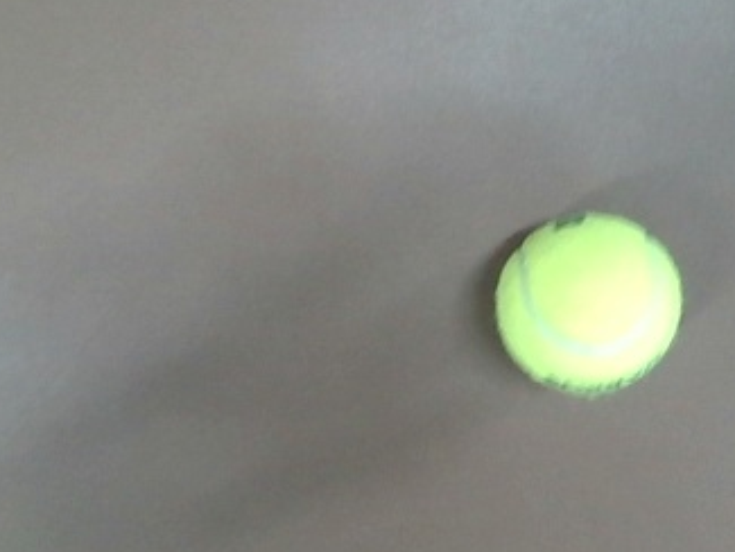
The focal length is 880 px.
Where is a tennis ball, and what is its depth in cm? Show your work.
Location: (591, 290)
Opposite edges: (527, 374), (648, 233)
Size in pixels = √((648 - 527)² + (374 - 233)²) = 186 px
True size ≈ 6.6 cm
Depth = focal length × true size / size in pixels = 880 × 6.6 / 186 = 31.2 cm
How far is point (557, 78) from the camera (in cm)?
33.9
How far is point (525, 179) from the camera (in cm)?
34.9
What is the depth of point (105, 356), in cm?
37.7
